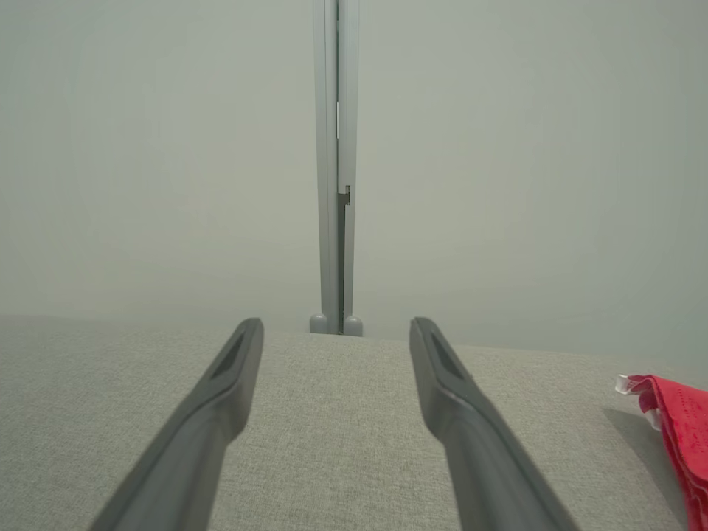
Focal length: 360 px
Question: From this vantage point, how far off is the point at (107, 237), in mm?
Answer: approximately 746 mm

Question: Estimate how far from the lens the point at (154, 172) is. Use mm.
Answer: approximately 696 mm

Question: How far does the camera sit from the point at (558, 329), in mm?
Answer: approximately 699 mm

Question: Please verify whether the lens is less than 100 mm from the point at (706, 454).
Answer: no

Question: The point at (211, 50) to the point at (107, 237), how far, in mm?
Answer: approximately 433 mm

